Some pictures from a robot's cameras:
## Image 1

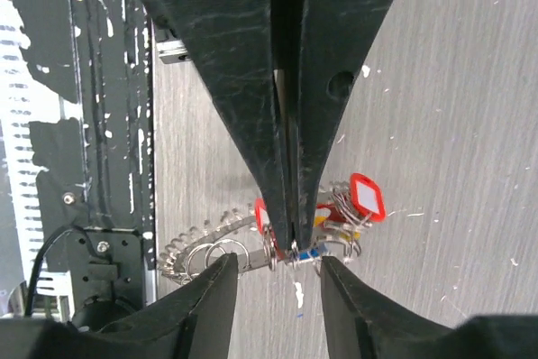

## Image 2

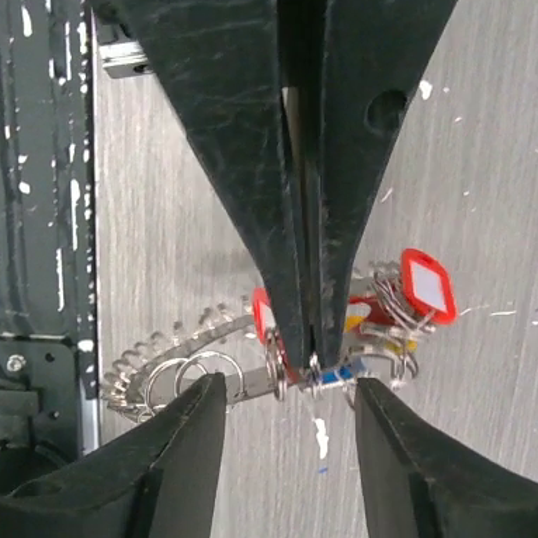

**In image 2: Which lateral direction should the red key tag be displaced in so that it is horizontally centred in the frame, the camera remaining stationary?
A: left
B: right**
A

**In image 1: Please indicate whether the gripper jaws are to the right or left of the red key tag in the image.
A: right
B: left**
B

